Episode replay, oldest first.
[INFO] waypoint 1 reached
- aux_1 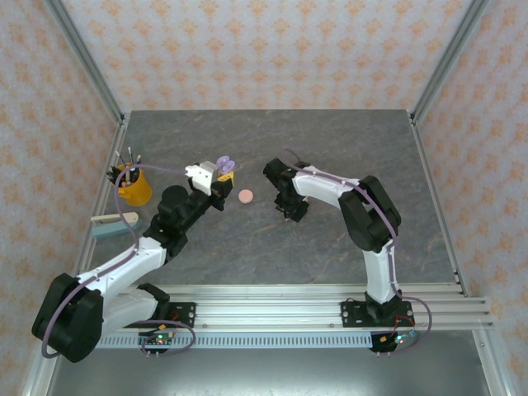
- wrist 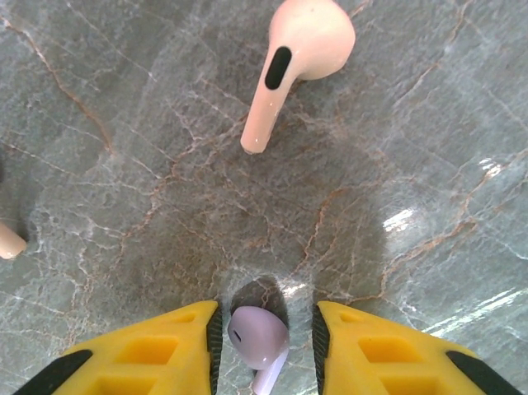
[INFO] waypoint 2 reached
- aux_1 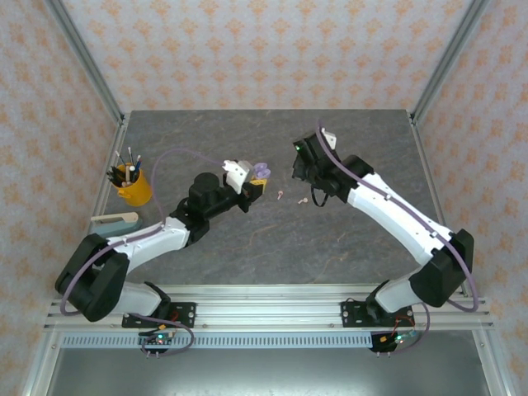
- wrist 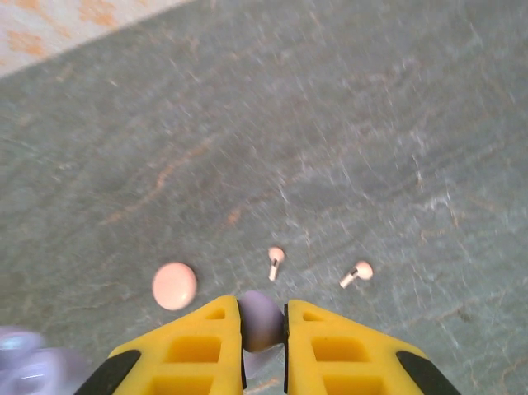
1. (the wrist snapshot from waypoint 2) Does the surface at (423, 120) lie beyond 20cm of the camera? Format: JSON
{"estimate": true}
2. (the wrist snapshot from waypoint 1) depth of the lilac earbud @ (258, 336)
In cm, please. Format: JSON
{"estimate_cm": 8.5}
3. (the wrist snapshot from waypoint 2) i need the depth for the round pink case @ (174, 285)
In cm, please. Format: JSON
{"estimate_cm": 33.8}
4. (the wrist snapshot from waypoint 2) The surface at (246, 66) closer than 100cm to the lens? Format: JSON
{"estimate": true}
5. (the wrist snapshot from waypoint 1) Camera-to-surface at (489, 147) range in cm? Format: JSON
{"estimate_cm": 7.5}
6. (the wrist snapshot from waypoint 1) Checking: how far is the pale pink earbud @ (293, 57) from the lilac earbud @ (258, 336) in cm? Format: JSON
{"estimate_cm": 6.9}
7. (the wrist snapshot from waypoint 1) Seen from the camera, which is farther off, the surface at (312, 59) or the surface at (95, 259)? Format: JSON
{"estimate": "surface at (95, 259)"}
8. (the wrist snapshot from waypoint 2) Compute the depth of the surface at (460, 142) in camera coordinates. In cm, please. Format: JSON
{"estimate_cm": 30.8}
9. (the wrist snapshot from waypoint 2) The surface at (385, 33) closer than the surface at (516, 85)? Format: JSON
{"estimate": false}
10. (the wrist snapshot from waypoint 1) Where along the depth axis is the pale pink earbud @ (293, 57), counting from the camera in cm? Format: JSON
{"estimate_cm": 5.8}
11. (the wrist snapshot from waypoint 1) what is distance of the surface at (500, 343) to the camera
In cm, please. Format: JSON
{"estimate_cm": 9.4}
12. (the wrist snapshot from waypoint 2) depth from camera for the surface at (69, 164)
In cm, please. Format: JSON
{"estimate_cm": 46.2}
